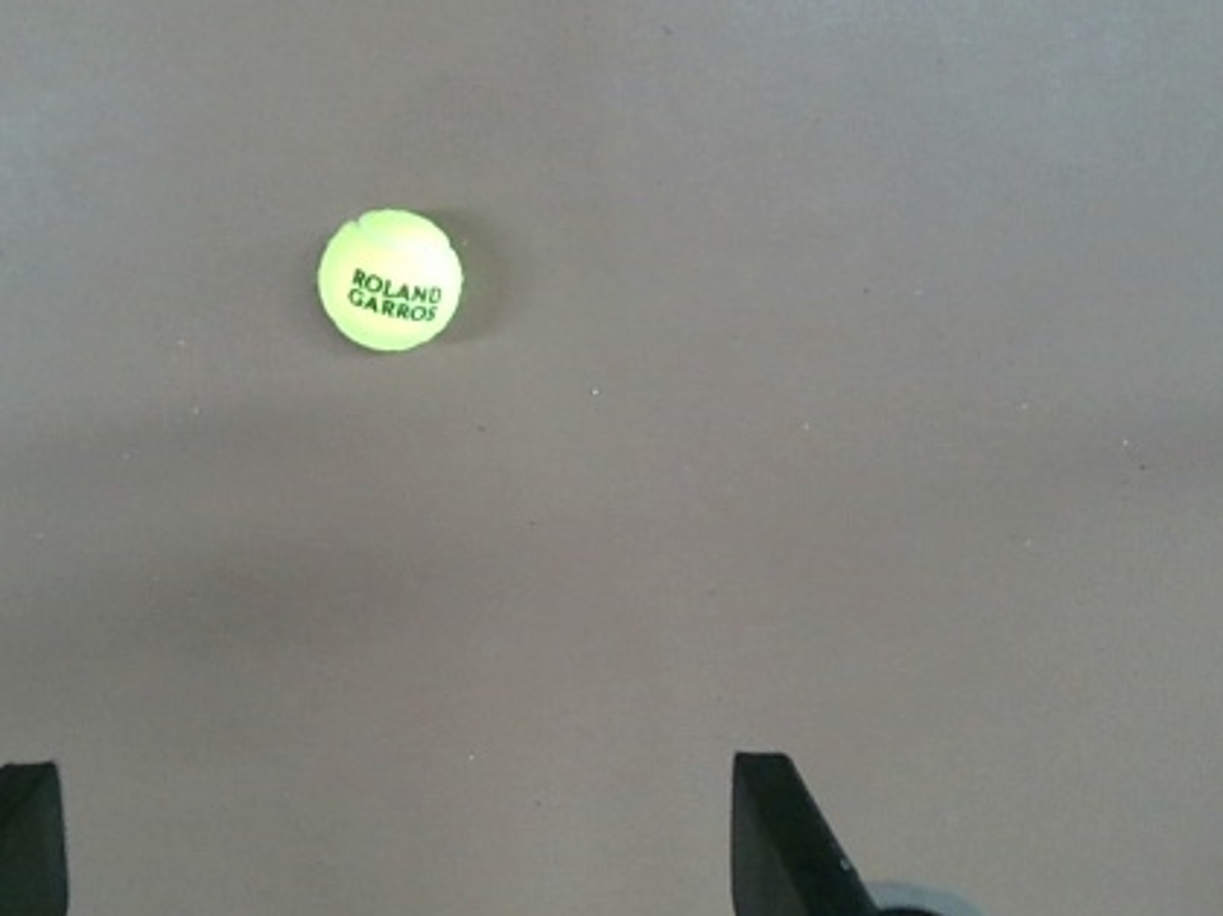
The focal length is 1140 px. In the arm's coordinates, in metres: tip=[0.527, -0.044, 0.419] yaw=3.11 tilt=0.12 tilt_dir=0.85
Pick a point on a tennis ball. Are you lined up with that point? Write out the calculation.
Tennis ball: at (392, 269)
Spot straight below the gripper: (522, 326)
Gap right in the picture ≈ -0.057 m
Gap up in the picture ≈ 0.036 m
Picture right, in the arm's axes = (cos(yaw), sin(yaw)) = (cos(3.11), sin(3.11)) = (-1.000, 0.032)
Picture up, in the arm's axes = (-sin(yaw), cos(yaw)) = (-0.032, -1.000)
Move = gap right × picture right + gap up × picture up = -0.057 × (-1.000, 0.032) + 0.036 × (-0.032, -1.000) = (0.056, -0.038) m
Target = tip + move = (0.527, -0.044) + (0.056, -0.038) = (0.583, -0.082) m
Distance to move = √(0.056² + (-0.038)²) = 0.068 m
Lined up (within 0.02 m)? 0.068 ≥ 0.02, so no
